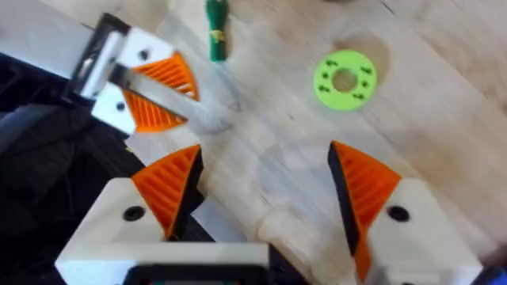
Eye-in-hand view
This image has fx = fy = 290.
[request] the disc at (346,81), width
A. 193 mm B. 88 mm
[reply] B
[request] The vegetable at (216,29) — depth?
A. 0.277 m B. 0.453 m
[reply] B
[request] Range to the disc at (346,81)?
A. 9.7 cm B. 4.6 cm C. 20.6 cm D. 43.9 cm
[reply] D
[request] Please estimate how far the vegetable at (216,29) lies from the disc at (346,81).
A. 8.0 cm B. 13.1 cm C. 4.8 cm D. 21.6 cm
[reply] D
